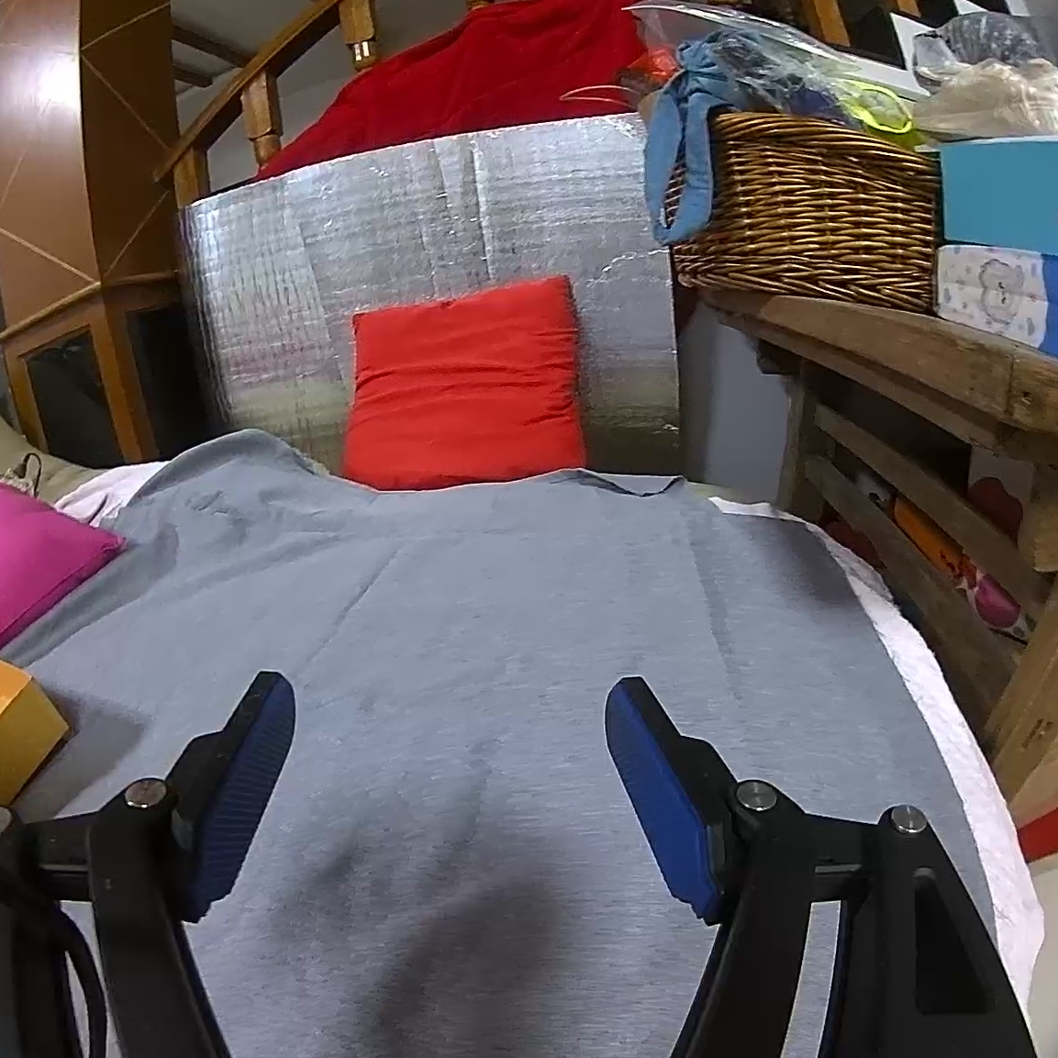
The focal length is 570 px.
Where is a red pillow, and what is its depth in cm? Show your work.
Location: (463, 388)
Edges: (355, 397), (576, 373)
Span in pixels = √((576 - 355)² + (397 - 373)²) = 222 px
Real span ≈ 38.9 cm
Depth = focal length × real span / span in pixels = 570 × 38.9 / 222 = 99.9 cm
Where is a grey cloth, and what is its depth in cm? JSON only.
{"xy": [448, 897], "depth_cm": 25.1}
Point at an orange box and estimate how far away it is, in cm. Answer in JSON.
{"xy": [0, 752], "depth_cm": 31.6}
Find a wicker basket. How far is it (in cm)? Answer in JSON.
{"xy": [826, 210], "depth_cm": 42.3}
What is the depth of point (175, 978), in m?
0.042
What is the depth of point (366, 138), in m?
0.880
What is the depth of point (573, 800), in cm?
30.0
